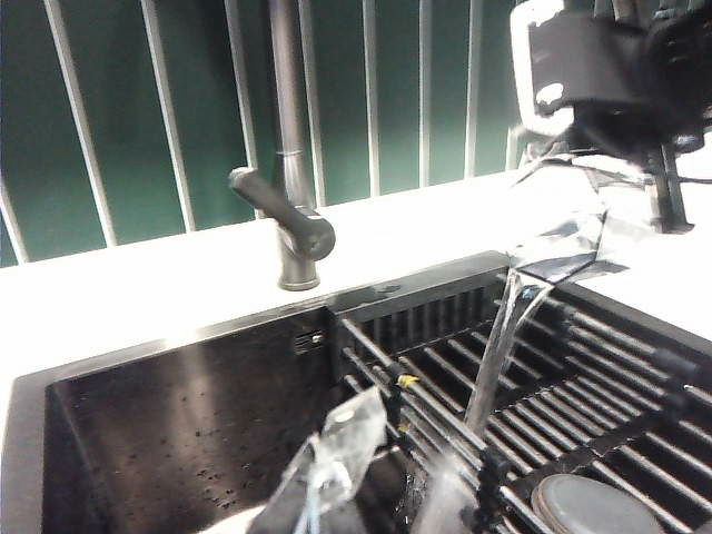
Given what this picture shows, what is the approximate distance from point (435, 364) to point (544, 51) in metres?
0.338

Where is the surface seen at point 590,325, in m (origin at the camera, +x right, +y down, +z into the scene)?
(0.205, 0.052, 0.463)

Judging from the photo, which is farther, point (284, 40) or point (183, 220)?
point (183, 220)

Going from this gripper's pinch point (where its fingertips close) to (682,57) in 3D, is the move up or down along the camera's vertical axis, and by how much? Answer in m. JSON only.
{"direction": "up", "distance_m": 0.151}

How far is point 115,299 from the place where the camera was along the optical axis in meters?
0.519

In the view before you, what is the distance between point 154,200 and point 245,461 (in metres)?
0.278

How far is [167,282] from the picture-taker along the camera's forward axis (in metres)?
0.549

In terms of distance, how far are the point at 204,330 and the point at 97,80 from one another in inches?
9.76

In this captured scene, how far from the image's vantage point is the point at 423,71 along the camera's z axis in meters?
0.628

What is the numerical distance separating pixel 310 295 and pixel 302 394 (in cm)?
10.0

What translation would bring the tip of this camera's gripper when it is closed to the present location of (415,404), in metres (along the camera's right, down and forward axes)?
(0.047, 0.066, 0.290)

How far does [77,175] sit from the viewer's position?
480mm

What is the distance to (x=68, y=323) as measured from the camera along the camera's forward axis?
0.482 metres

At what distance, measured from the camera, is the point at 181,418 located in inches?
17.74

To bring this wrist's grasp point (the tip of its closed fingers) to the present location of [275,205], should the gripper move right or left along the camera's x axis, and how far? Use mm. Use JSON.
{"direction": "left", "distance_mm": 68}

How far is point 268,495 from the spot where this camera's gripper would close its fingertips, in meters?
0.480

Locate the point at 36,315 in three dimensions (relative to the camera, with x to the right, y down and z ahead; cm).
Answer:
(-32.3, 4.6, 49.8)

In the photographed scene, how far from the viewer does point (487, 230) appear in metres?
0.686

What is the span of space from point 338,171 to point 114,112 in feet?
0.812

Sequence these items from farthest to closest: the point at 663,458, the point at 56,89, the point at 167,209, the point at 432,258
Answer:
the point at 432,258 > the point at 167,209 > the point at 56,89 > the point at 663,458

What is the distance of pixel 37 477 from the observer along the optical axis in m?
0.301

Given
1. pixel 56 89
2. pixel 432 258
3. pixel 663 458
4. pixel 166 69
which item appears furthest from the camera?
pixel 432 258

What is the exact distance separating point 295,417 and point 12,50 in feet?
1.356

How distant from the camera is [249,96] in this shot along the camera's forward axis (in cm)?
53.3

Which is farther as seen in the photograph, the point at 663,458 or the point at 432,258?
the point at 432,258

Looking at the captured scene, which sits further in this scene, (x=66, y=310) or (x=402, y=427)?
(x=66, y=310)

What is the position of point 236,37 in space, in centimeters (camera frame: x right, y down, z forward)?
(-12.9, -23.1, 50.7)
